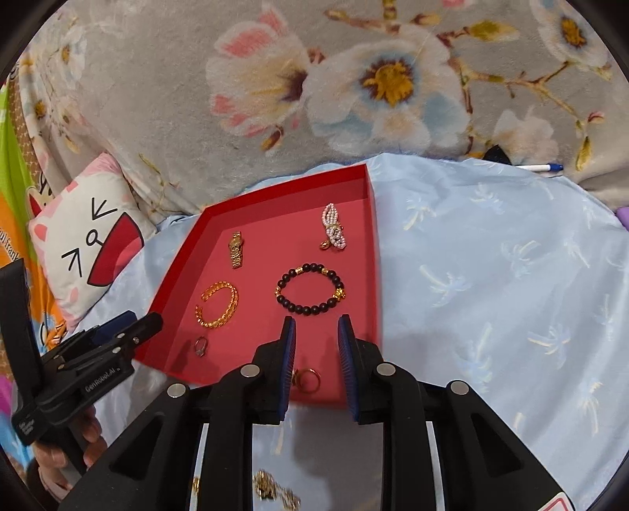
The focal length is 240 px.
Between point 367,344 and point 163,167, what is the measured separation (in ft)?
1.682

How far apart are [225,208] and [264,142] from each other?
124 mm

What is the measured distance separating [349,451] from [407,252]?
18.2cm

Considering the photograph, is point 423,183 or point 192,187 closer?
point 423,183

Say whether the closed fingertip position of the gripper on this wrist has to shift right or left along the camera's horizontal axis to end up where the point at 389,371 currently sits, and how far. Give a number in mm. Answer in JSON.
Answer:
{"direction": "right", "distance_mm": 24}

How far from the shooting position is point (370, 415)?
0.212 ft

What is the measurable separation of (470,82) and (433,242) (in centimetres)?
22.2

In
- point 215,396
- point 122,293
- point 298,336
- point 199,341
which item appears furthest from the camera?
point 122,293

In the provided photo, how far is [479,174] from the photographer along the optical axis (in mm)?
245

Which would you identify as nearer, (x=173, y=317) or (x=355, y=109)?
(x=173, y=317)

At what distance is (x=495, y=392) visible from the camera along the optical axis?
0.395 feet

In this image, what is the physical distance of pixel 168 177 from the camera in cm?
42.5

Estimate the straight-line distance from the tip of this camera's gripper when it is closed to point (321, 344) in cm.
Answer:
7.0

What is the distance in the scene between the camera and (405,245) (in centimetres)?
23.0

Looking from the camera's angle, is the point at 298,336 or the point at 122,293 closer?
the point at 298,336

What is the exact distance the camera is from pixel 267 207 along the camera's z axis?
0.320m

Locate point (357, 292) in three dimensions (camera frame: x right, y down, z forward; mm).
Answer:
(37, 25, 212)

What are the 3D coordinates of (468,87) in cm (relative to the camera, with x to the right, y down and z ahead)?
(19.3, -22.4, 20.1)

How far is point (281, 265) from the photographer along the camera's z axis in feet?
0.874

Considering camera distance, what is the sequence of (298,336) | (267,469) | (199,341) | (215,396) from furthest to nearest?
(199,341)
(298,336)
(267,469)
(215,396)

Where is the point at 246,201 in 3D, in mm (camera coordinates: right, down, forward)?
(-94, -86, 317)

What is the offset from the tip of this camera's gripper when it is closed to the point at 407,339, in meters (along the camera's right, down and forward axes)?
(0.071, 0.022, 0.046)

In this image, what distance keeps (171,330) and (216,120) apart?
12.46 inches

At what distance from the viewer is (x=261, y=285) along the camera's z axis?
25.9cm

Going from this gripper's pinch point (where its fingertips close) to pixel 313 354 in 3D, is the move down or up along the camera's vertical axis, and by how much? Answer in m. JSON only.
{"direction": "down", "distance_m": 0.037}

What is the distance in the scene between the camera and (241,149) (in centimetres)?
36.5

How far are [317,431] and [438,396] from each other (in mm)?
116
